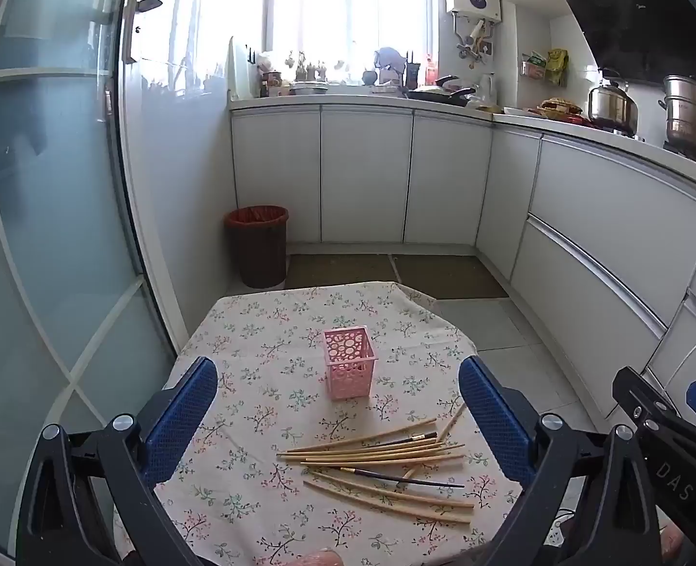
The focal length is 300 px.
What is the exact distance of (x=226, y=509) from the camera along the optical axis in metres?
0.291

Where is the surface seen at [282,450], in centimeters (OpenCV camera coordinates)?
(-9.6, 25.1, 39.0)

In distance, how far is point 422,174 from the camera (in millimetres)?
1286

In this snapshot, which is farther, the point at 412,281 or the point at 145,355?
the point at 412,281

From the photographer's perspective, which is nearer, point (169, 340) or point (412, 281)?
point (169, 340)

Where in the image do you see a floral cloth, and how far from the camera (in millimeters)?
(262, 348), 579 millimeters

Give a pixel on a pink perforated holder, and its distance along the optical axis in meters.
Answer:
(349, 369), 0.443 meters

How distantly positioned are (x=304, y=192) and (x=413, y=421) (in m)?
1.117

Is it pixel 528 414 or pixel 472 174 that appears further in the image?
pixel 472 174

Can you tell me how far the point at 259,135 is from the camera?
115.2cm

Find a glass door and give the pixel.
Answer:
(49, 232)

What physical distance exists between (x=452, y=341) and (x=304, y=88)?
4.902ft

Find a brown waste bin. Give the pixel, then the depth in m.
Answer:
[258,244], 1.124 m

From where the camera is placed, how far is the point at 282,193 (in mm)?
1303

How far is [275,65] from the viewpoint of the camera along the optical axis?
1423 mm

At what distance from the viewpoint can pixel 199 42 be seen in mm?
659

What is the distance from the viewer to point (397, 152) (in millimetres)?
1226

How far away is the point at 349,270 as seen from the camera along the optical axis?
4.554ft

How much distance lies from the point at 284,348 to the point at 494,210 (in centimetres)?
115.9

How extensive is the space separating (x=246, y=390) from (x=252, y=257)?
76.2 cm

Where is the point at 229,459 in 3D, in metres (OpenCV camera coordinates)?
(-0.174, 0.263, 0.364)
